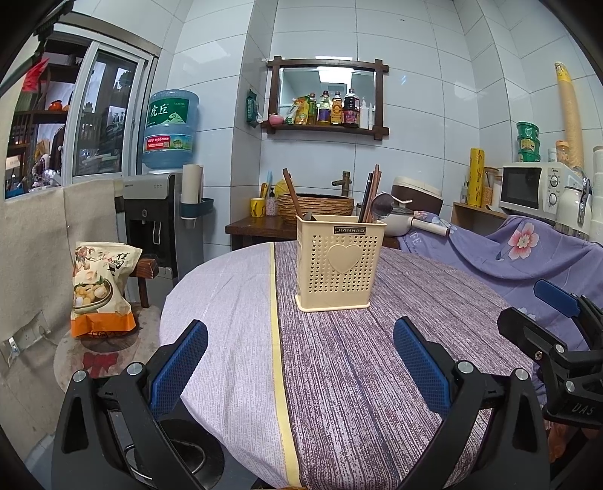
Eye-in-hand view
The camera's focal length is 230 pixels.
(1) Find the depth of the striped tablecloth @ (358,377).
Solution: 24.3 centimetres
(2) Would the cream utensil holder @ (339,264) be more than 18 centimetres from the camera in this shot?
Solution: yes
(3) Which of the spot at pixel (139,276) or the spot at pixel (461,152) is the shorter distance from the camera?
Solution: the spot at pixel (139,276)
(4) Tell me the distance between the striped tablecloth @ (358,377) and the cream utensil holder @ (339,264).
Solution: 18.0 centimetres
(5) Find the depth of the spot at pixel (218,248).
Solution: 115.9 centimetres
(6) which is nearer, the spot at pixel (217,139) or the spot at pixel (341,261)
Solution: the spot at pixel (341,261)
